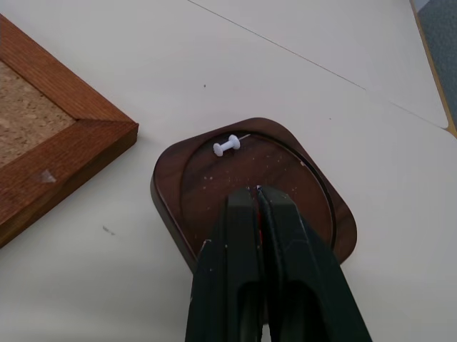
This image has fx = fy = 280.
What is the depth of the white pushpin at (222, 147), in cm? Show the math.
Physical span ≈ 1.5 cm
Opposite edges: (214, 152), (239, 139)
Span in the image = √((239 - 214)² + (152 - 139)²) = 28 px
Distance = focal length × physical span / span in the image = 280 × 1.5 / 28 = 15.0 cm
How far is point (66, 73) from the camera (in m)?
0.133
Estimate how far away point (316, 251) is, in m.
0.065
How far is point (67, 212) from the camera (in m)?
0.114
